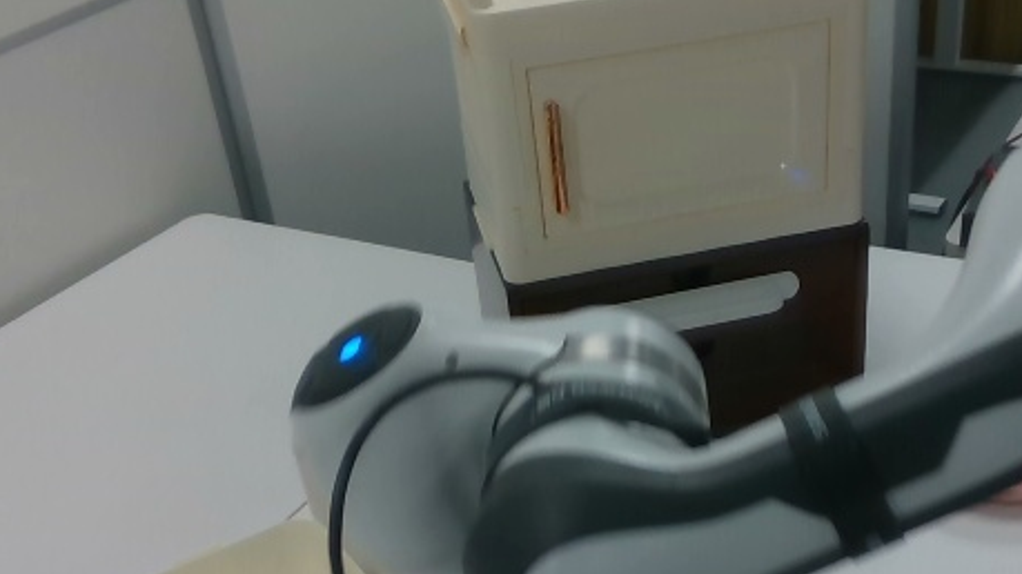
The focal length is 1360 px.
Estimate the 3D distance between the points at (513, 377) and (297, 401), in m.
0.09
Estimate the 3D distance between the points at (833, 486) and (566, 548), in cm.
9.8
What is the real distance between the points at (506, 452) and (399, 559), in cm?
9.7
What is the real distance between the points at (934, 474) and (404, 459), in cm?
21.8
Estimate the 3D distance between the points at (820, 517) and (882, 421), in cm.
4.2
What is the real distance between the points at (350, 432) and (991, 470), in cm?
25.6
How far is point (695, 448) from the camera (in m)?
0.54
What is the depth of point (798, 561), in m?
0.50
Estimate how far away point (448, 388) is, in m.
0.57
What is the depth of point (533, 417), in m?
0.54
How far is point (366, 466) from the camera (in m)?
0.57
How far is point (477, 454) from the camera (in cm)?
58.9
